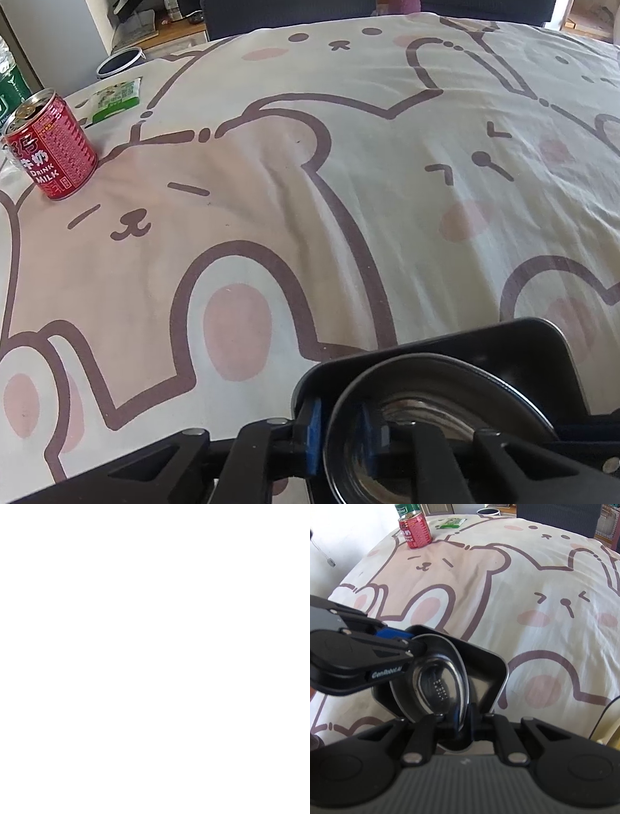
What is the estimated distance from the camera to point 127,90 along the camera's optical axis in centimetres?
38.8

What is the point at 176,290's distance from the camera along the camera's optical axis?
0.241 meters

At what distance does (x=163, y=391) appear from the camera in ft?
0.672

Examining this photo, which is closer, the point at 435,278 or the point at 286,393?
the point at 286,393

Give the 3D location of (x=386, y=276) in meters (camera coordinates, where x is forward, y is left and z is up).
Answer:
(0.233, -0.047, -0.015)

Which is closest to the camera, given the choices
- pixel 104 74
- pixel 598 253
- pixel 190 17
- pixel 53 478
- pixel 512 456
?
pixel 512 456

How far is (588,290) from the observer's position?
8.47 inches

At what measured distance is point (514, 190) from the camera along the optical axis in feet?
0.869

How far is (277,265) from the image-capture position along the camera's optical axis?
24.4 centimetres

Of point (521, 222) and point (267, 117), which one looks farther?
point (267, 117)

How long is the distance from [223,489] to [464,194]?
25.6cm

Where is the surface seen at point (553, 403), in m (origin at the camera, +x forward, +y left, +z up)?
(0.143, -0.115, -0.068)

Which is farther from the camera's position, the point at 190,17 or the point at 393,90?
the point at 190,17

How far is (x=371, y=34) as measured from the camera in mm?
412

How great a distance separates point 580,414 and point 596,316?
11.0 centimetres

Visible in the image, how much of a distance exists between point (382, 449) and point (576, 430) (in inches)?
3.69

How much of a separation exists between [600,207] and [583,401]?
204mm

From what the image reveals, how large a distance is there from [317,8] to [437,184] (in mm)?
695

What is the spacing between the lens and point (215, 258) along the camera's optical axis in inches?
9.87

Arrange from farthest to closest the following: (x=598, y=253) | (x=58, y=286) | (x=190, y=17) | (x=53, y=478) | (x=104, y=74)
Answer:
(x=190, y=17) > (x=104, y=74) > (x=58, y=286) > (x=598, y=253) > (x=53, y=478)

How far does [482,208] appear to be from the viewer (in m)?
0.257

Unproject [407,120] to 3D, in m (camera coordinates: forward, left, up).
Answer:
(0.314, -0.082, 0.118)

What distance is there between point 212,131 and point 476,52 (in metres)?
0.315
